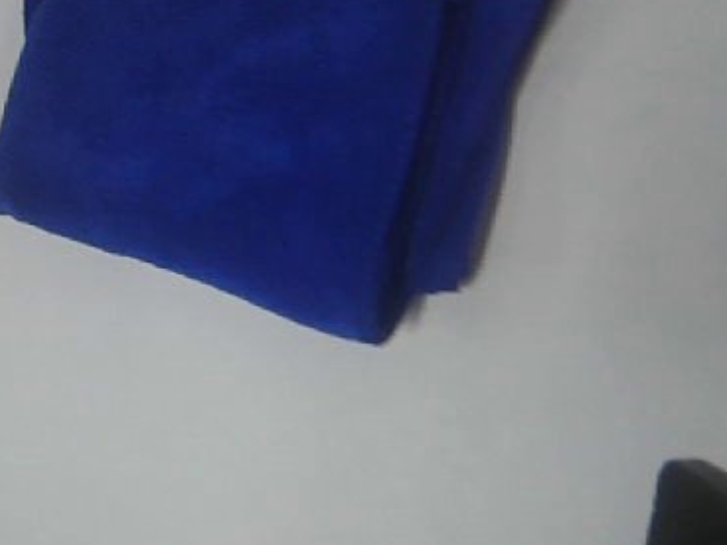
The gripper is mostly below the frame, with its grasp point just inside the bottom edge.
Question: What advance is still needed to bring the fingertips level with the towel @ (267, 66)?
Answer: Approximately 225 mm

